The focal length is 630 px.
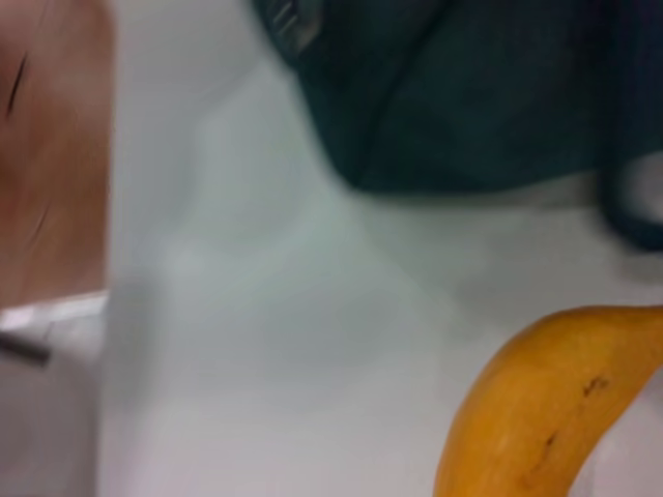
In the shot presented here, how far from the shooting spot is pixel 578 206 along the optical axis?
0.272m

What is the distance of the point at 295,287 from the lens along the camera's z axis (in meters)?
0.282

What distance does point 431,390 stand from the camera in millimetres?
258

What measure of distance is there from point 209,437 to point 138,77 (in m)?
0.187

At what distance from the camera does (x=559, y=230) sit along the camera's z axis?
10.62 inches

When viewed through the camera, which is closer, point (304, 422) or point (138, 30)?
point (304, 422)

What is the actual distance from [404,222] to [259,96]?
0.100 meters

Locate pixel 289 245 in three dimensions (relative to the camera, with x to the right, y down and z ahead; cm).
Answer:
(-2.3, -0.2, 28.9)

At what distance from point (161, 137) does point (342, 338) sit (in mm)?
139

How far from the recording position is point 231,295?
286 millimetres

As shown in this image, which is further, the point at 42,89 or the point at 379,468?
the point at 42,89

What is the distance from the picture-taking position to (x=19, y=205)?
124.8 centimetres

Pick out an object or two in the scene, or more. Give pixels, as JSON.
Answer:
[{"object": "bag", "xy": [466, 93]}, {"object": "banana", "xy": [539, 415]}]

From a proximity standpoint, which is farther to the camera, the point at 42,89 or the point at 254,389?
the point at 42,89

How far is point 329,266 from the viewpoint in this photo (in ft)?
0.927

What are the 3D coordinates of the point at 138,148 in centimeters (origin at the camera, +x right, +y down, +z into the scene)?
(-10.1, -5.1, 31.7)

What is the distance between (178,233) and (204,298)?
0.117 ft

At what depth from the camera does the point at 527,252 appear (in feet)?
0.883
